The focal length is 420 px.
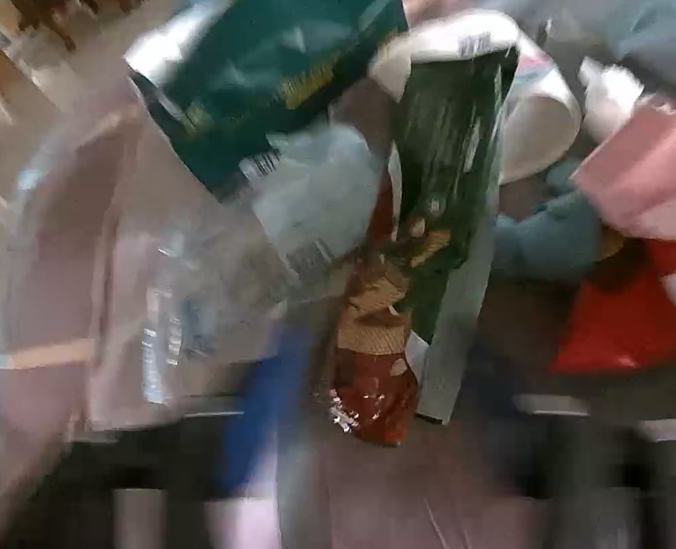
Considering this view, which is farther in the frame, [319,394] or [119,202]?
[119,202]

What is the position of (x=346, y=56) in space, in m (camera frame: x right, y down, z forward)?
(0.003, -0.117, 0.204)

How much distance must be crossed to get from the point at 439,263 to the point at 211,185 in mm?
142

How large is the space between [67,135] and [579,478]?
473mm

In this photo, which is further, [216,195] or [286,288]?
[216,195]

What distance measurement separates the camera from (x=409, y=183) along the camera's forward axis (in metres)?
0.14

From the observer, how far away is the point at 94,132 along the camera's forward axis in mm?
331

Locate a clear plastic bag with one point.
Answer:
(224, 282)

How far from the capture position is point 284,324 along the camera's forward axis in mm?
193

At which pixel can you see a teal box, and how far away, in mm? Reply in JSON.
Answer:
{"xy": [277, 67], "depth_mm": 192}

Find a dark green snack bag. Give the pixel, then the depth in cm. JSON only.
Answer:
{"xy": [445, 182], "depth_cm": 13.3}

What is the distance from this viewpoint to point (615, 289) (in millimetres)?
116

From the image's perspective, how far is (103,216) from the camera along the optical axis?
278mm

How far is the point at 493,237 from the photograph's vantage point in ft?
0.49

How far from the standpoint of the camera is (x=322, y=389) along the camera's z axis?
177 mm

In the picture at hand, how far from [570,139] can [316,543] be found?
0.21 m

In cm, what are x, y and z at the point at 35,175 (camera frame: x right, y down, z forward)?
(-32.8, -9.1, 35.0)

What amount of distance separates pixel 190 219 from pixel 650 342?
0.790ft

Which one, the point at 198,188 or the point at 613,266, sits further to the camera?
the point at 198,188

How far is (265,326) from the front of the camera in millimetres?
187

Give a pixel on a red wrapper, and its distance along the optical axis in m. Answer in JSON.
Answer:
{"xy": [621, 323], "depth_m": 0.112}
